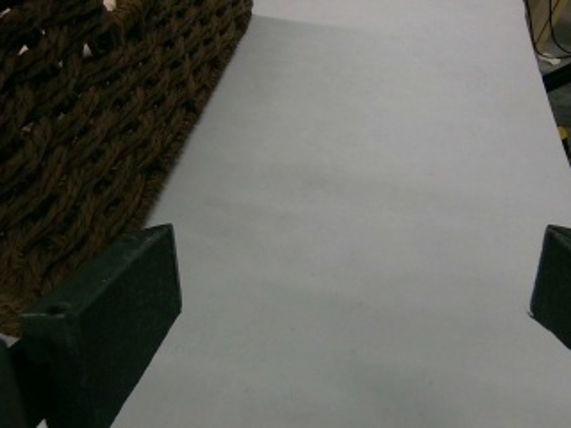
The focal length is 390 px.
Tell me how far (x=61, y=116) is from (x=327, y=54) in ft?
0.650

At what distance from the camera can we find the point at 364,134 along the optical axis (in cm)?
22.8

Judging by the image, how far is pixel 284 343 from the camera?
15.6 centimetres

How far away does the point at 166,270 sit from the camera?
0.087 meters

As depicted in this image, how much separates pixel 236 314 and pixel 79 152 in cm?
8.5

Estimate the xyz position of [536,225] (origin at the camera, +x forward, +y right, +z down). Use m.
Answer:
(0.185, 0.127, 0.006)

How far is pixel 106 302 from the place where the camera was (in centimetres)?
6.7

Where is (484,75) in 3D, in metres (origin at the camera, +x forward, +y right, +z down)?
(0.261, 0.141, -0.098)

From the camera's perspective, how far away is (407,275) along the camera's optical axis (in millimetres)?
172

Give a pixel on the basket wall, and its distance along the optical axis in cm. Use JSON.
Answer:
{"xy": [57, 116], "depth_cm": 13.4}

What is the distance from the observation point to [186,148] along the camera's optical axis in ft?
0.735

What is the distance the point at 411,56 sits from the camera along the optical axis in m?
0.278

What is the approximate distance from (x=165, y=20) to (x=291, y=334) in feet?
0.497

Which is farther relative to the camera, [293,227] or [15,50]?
[293,227]

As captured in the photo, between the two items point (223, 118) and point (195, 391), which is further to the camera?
point (223, 118)

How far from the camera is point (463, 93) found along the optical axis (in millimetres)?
249

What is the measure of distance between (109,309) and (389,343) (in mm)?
118

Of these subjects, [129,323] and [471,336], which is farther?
[471,336]
